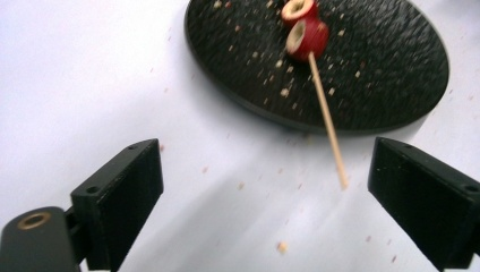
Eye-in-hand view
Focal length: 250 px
What width must the gripper clear to close on the fruit at pixel 307,39? -> approx. 28 millimetres
Say which is nearer to the lens: the thin wooden skewer or the black round plate. -> the thin wooden skewer
